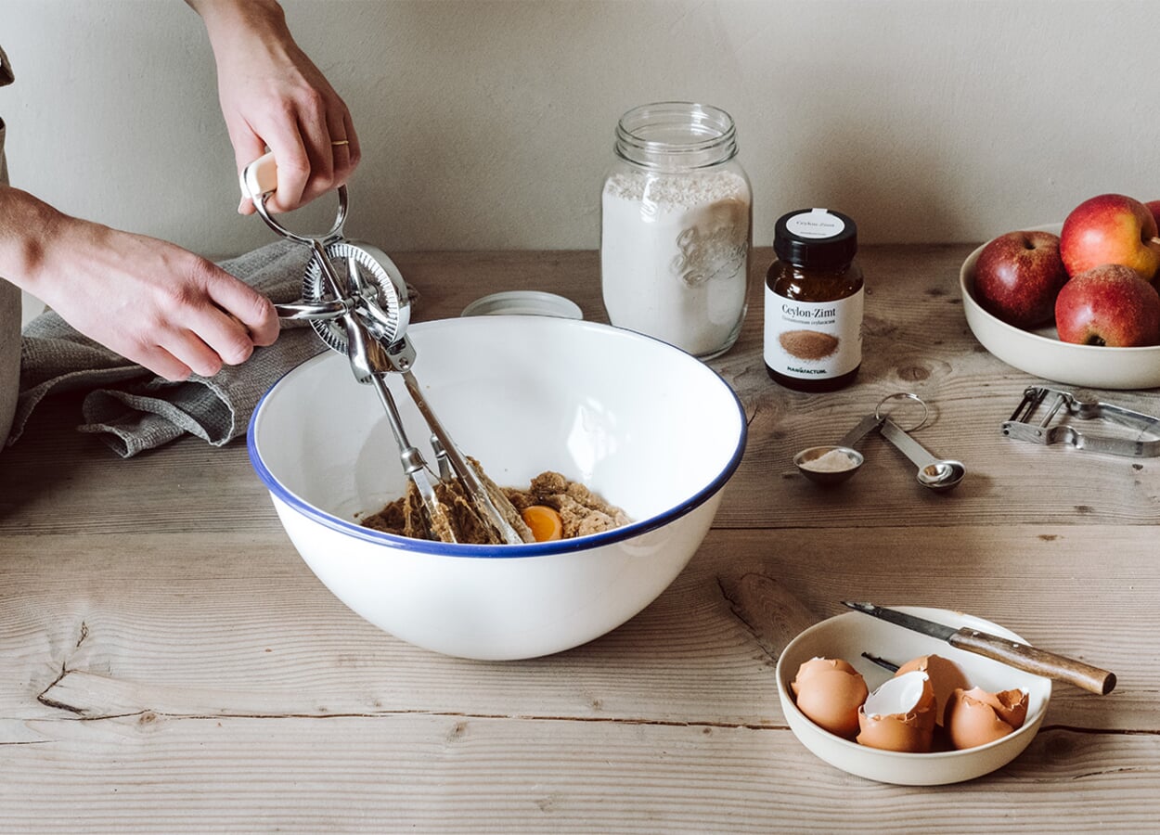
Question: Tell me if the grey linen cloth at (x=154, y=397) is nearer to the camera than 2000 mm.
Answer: Yes

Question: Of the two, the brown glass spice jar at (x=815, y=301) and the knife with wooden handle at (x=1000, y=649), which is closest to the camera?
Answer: The knife with wooden handle

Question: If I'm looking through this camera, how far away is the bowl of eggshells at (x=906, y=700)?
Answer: 856 mm

